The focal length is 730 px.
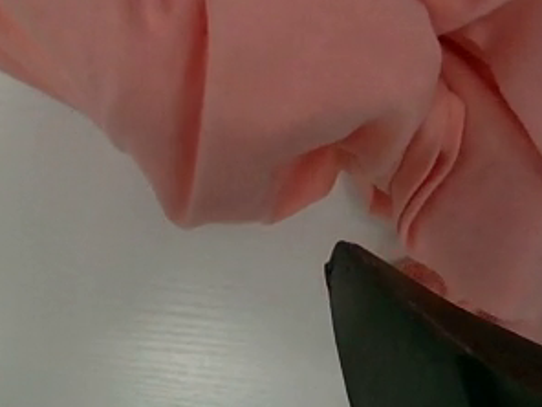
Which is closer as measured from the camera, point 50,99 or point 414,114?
point 414,114

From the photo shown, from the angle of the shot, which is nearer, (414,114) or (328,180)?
(414,114)

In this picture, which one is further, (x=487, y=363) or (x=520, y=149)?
(x=520, y=149)

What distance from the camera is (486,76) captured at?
207 millimetres

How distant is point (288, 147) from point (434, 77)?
0.042 meters

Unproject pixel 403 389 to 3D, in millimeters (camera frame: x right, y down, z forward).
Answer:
(19, 27, 109)

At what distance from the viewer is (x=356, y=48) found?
0.185 m

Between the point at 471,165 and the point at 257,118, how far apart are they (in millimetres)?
64

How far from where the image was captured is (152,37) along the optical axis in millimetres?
199

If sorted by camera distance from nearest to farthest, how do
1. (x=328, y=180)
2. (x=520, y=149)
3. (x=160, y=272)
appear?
(x=520, y=149)
(x=328, y=180)
(x=160, y=272)

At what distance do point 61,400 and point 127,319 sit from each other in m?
0.041

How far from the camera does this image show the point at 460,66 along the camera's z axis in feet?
0.678

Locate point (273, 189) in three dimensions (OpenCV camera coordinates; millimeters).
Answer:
(0, -4, 217)

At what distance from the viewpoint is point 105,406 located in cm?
27.4

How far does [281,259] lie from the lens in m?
0.272

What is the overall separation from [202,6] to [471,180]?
91mm

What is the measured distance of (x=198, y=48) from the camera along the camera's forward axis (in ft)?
0.658

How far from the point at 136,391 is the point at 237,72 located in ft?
0.465

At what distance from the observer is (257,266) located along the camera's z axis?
27.2 cm

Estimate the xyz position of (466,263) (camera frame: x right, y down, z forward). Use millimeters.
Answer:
(56, 17, 221)

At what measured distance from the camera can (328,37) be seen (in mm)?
185

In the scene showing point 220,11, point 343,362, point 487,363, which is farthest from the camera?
point 220,11

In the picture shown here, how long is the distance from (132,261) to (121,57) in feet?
0.300
